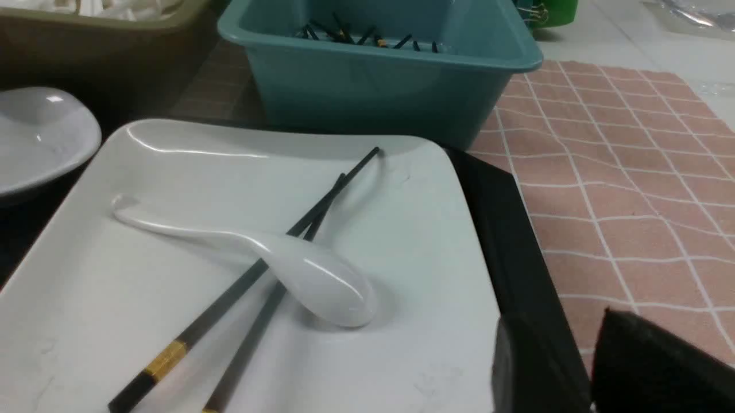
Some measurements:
Pixel (12, 355) appears at a camera distance of 22.5cm.
The distance between the lens and pixel (422, 373) is 24.8cm.
Pixel (185, 306) and pixel (418, 371) are 12.3cm apart.
In this image, the depth of pixel (669, 26) is roughly 78.3cm.
The direct distance between pixel (669, 26) and pixel (422, 373) works out to 76.6cm.
Ranking pixel (653, 373) and pixel (418, 371) by depth, the farther comes out as pixel (418, 371).
Measured from the camera, pixel (354, 311) is 27.0cm away.
From the viewpoint of this photo, pixel (185, 306) is 26.8cm away.
